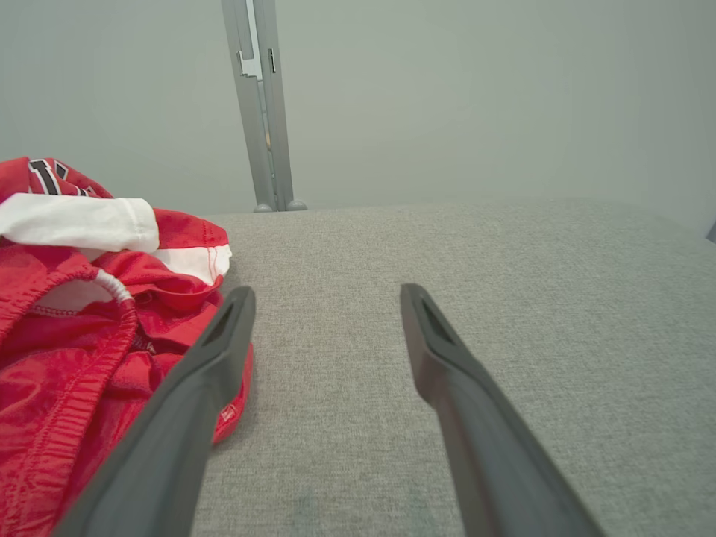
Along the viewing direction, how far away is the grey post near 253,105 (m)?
About 0.607 m from the camera.
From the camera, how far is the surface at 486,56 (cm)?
About 61.4 cm from the camera.
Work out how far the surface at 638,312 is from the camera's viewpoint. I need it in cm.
Close to 26.5 cm.
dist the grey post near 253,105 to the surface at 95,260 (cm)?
Straight line: 49.3 cm.
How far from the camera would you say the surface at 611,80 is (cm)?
Approximately 65.9 cm.
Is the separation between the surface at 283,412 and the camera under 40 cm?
Yes
